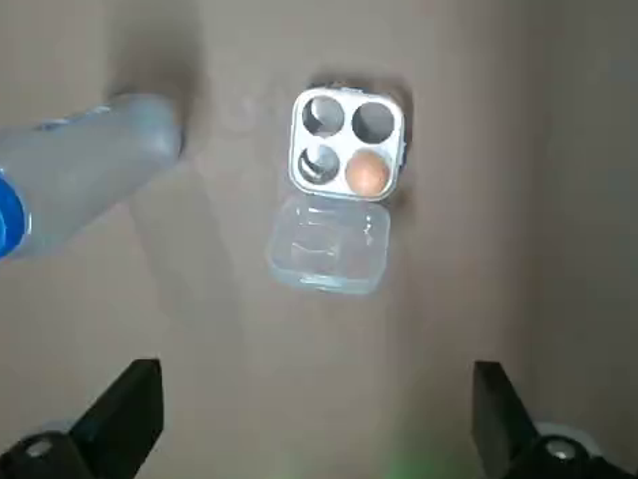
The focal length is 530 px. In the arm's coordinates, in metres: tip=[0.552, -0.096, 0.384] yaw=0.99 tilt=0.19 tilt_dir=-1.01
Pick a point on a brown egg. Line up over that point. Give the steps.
Brown egg: pixel (366, 173)
Going straight down, the gripper lands at: (377, 136)
Offset right in the image ≈ -0.008 m
Offset up in the image ≈ -0.028 m
Image right, in the arm's axes = (cos(yaw), sin(yaw)) = (cos(0.99), sin(0.99)) = (0.549, 0.836)
Image up, in the arm's axes = (-sin(yaw), cos(yaw)) = (-0.836, 0.549)
Move = offset right × image right + offset up × image up = -0.008 × (0.549, 0.836) + (-0.028) × (-0.836, 0.549) = (0.019, -0.022) m
New position = tip + move = (0.552, -0.096) + (0.019, -0.022) = (0.571, -0.118) m
Length of the move = √(0.019² + (-0.022)²) = 0.029 m
Lined up before moving (within 0.02 m)? 0.029 ≥ 0.02, so no
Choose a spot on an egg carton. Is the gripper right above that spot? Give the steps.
Egg carton: pixel (339, 123)
Going straight down, the gripper lands at: (377, 136)
Offset right in the image ≈ -0.037 m
Offset up in the image ≈ 0.013 m
Image right, in the arm's axes = (cos(yaw), sin(yaw)) = (cos(0.99), sin(0.99)) = (0.549, 0.836)
Image up, in the arm's axes = (-sin(yaw), cos(yaw)) = (-0.836, 0.549)
Move = offset right × image right + offset up × image up = -0.037 × (0.549, 0.836) + 0.013 × (-0.836, 0.549) = (-0.031, -0.024) m
New position = tip + move = (0.552, -0.096) + (-0.031, -0.024) = (0.521, -0.120) m
Length of the move = √((-0.031)² + (-0.024)²) = 0.039 m
Lined up (within 0.02 m)? 0.039 ≥ 0.02, so no
